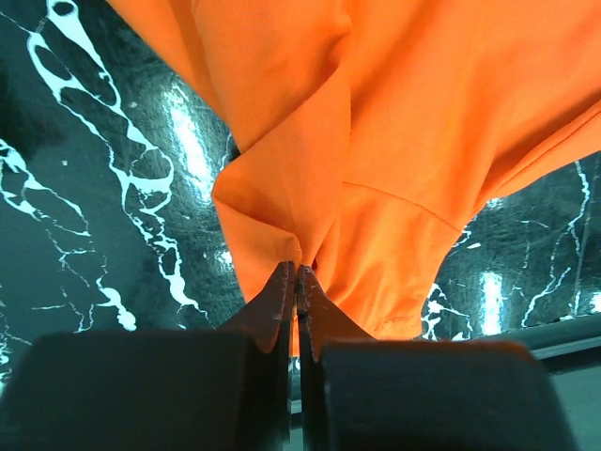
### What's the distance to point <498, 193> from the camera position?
Around 16.1 centimetres.

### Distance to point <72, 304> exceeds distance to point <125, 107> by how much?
Around 3.7 centimetres.

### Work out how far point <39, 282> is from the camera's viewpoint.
Around 17.5 centimetres.

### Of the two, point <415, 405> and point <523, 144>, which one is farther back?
Point <523, 144>.

